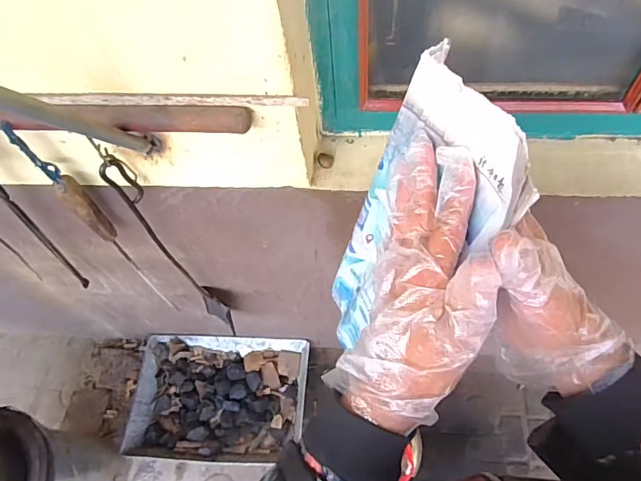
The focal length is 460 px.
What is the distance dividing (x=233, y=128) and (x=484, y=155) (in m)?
0.355

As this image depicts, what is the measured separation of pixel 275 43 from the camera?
0.494 metres

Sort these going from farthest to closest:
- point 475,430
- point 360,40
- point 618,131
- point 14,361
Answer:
point 14,361, point 475,430, point 618,131, point 360,40

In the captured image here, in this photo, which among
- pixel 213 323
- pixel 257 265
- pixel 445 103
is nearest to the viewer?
pixel 445 103

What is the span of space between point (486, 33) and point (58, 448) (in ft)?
3.673

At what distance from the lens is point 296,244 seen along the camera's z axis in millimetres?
851

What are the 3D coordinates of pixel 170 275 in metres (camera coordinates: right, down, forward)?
(-0.329, 0.076, 1.030)

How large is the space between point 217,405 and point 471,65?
43.04 inches

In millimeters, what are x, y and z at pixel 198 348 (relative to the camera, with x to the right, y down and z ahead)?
(-356, 318, 1376)

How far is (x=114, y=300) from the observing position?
3.800ft

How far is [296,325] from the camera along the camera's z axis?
3.833 ft

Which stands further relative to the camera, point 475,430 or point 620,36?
point 475,430

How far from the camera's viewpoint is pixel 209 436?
126.3cm

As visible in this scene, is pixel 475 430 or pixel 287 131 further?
pixel 475 430

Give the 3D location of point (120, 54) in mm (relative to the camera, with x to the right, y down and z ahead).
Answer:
(-225, -209, 529)

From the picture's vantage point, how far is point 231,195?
74.3 cm

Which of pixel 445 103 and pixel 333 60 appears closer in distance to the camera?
pixel 445 103

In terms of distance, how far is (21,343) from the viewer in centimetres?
148.0

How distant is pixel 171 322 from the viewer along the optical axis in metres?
1.286

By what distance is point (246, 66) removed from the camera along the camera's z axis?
52.8 centimetres

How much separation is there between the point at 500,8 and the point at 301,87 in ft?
0.938

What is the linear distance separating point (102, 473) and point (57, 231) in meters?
0.612

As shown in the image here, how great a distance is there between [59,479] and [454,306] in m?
1.002
